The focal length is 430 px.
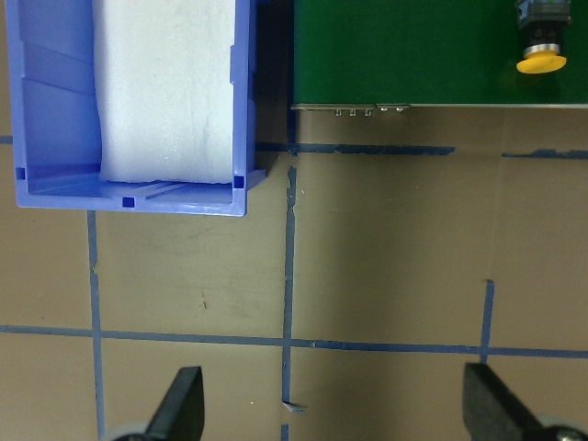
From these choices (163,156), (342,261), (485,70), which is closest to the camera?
(485,70)

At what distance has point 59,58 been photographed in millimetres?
401

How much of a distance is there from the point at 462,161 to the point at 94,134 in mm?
411

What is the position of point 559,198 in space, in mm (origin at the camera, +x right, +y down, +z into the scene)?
(302, -27, 487)

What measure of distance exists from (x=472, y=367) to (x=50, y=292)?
53.7 centimetres

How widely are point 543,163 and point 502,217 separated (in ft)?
0.243

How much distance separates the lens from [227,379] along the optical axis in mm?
541

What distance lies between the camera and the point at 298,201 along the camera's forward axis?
500 mm

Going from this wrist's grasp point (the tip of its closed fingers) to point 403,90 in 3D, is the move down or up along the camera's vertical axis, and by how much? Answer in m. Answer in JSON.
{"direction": "up", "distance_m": 0.183}

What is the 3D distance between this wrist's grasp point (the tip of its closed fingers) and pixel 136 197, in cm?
26.4

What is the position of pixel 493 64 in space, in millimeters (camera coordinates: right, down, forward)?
(185, -148, 399)

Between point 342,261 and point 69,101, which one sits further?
point 342,261

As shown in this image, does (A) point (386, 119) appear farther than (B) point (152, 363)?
No

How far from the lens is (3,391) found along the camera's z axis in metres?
0.558

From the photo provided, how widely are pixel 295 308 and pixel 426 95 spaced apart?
0.283m

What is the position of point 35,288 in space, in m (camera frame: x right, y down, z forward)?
(-0.327, 0.084, 0.532)

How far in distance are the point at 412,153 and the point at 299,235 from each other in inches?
6.32

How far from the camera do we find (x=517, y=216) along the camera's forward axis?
49.2cm

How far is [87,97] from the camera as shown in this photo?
1.475 ft

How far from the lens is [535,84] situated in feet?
1.315

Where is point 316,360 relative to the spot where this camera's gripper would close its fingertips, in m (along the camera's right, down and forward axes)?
(0.012, 0.115, 0.371)

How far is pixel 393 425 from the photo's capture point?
1.776 ft

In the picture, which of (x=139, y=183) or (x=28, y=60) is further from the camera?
(x=139, y=183)

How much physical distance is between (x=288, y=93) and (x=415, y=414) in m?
0.424

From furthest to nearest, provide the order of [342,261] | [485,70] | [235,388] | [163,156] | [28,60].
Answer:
[235,388]
[342,261]
[163,156]
[485,70]
[28,60]

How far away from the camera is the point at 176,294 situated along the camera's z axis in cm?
52.5

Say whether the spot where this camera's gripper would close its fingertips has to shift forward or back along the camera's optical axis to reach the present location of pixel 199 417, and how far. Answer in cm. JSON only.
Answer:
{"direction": "back", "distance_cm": 1.9}
